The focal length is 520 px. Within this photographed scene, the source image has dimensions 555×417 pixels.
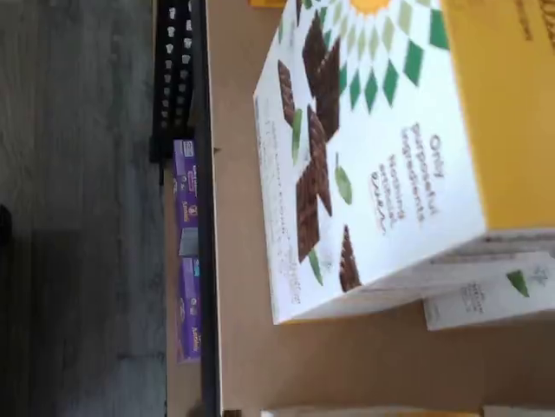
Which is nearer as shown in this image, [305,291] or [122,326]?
[305,291]

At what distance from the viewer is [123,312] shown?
3.139 ft

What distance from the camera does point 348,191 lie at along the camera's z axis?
17.3 centimetres

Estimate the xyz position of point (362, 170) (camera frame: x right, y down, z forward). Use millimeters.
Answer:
(24, -15, 162)

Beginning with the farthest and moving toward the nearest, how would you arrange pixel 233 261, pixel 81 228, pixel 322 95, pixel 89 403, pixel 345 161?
pixel 81 228, pixel 89 403, pixel 233 261, pixel 322 95, pixel 345 161

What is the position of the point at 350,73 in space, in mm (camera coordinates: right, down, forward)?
(21, -46, 168)

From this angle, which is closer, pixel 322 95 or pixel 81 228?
pixel 322 95

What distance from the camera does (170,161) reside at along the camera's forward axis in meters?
0.993

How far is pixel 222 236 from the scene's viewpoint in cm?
29.6

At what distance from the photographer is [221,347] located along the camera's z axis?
0.278 metres

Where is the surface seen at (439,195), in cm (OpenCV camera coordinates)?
(3.6, -0.5, 12.2)

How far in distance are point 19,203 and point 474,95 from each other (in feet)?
3.296

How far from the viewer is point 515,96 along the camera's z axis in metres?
0.117

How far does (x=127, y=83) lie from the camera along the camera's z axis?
3.598 feet

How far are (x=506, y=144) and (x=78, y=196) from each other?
99.0 centimetres

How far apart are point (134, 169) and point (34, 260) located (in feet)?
0.816

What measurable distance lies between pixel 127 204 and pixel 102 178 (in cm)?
7.1

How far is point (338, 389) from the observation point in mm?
287

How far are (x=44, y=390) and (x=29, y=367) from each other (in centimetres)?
4.8

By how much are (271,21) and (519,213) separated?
27.7 cm

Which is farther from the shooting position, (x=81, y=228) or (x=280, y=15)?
(x=81, y=228)

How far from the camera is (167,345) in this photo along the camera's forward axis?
0.901 metres

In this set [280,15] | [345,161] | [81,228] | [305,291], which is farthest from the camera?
[81,228]
